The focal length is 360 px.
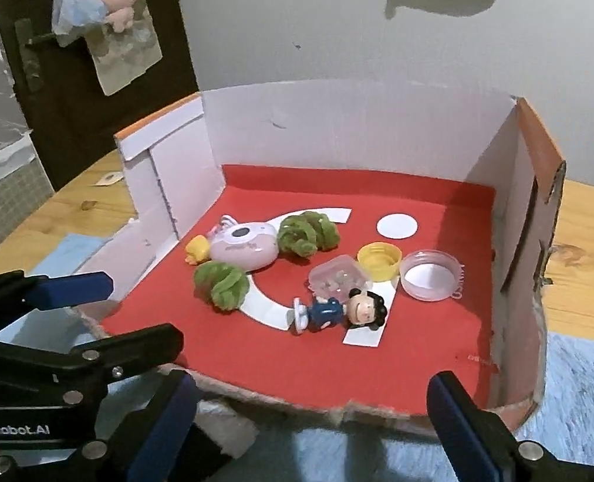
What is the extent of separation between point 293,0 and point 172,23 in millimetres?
550

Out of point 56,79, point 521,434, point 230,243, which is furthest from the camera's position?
point 56,79

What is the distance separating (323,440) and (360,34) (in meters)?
1.272

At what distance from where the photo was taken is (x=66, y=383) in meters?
0.100

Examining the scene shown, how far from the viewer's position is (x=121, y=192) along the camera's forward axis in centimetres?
44.8

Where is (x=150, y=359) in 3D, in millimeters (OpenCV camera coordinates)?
(-64, 50, 142)

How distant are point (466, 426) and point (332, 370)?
0.375 feet

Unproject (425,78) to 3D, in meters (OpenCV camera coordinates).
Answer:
(0.430, -0.568, 1.099)

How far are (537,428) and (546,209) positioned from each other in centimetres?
11.1

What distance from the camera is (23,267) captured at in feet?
1.158

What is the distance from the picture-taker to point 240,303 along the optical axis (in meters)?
0.232

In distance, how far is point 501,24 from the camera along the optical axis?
85.3 cm

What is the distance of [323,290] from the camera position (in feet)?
0.722

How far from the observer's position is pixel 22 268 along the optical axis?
35.2cm

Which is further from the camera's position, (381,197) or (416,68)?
(416,68)

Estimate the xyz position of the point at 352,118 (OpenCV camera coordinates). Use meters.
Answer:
(0.044, -0.102, 0.284)

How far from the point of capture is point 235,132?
1.086 ft

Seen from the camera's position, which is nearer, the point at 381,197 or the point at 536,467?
the point at 536,467

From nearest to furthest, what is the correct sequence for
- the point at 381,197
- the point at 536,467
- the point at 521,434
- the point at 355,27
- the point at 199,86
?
the point at 536,467 → the point at 521,434 → the point at 381,197 → the point at 355,27 → the point at 199,86

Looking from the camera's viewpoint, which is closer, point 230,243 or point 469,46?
point 230,243

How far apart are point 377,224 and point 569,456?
21.9 centimetres

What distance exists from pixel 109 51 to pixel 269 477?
137.6 cm

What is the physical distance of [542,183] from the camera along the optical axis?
0.140 m
